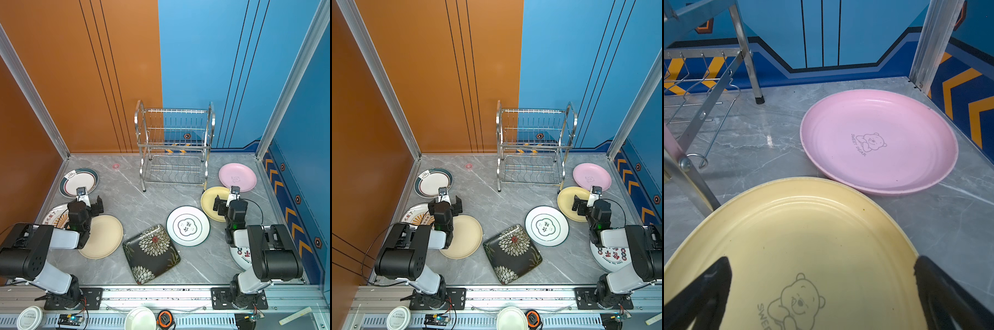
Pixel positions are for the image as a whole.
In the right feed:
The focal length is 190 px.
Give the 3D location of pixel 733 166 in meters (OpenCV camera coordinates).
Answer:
(-0.126, 0.002, 0.241)

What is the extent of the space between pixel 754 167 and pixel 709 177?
2.15 inches

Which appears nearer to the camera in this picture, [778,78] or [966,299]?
[966,299]

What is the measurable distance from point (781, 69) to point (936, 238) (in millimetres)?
403

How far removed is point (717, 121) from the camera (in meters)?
0.30

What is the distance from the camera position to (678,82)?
0.39 metres

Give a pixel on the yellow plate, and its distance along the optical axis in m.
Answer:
(793, 228), 0.179 m

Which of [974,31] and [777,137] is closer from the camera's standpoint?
[777,137]

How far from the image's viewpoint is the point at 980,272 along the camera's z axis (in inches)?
6.56

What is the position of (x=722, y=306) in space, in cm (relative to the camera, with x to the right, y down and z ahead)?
(-5.0, 6.2, 8.6)

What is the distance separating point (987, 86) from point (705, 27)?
505mm

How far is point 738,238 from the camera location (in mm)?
169

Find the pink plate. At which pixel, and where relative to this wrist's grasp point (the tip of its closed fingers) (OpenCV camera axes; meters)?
(879, 143), offset (0.075, -0.077, 0.170)

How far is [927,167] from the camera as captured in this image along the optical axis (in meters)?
0.23

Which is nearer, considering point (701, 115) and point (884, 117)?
point (701, 115)

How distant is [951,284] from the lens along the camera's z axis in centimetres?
7.4

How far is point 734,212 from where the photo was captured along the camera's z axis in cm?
17.4

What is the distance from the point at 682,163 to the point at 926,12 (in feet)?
1.58

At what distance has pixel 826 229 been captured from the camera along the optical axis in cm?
17.6
